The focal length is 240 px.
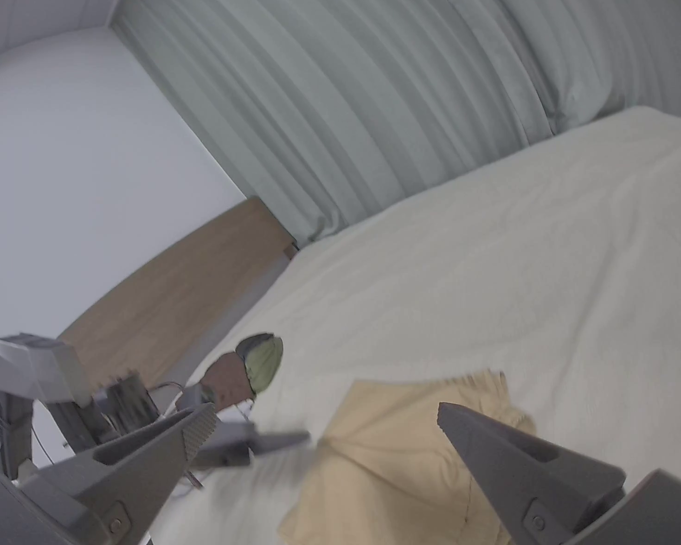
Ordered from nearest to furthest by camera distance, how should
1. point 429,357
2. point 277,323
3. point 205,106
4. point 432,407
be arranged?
point 432,407
point 429,357
point 277,323
point 205,106

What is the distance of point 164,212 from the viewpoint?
3.371 ft

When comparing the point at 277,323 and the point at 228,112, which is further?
the point at 228,112

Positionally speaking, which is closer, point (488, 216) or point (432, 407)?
point (432, 407)

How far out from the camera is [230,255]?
118.9cm

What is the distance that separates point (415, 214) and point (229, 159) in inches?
44.98

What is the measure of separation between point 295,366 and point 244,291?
790 millimetres

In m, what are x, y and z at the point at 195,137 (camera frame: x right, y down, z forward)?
(-0.919, -0.885, 1.279)

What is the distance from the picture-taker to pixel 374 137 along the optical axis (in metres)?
1.058

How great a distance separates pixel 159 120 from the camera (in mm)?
1107

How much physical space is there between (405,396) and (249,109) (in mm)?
1498

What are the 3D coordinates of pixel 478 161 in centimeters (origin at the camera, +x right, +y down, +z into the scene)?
(61.5, -49.4, 94.4)

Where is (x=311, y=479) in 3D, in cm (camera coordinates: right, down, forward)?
(-3.1, 23.7, 21.8)

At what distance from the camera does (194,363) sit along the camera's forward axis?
87.0cm

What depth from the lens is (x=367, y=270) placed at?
2.332 ft

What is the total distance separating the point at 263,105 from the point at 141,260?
0.981 metres

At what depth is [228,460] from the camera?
0.181 m

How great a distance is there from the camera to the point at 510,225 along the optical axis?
462 millimetres

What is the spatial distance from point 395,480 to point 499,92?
1242 mm

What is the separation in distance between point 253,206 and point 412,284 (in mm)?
1208

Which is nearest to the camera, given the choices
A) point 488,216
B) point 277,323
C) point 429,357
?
point 429,357

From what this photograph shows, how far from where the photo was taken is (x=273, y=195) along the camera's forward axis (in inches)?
54.14

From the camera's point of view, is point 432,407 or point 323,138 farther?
point 323,138
